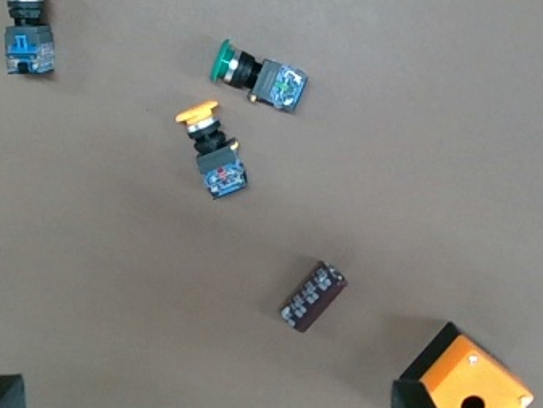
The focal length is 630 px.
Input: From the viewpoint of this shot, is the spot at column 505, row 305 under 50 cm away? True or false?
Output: false
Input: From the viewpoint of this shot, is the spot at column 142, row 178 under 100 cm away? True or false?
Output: true
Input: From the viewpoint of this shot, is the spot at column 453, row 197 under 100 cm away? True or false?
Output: true
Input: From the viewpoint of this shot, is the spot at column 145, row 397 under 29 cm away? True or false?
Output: false
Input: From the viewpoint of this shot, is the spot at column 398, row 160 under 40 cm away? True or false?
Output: false
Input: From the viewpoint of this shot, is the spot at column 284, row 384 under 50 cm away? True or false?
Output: false
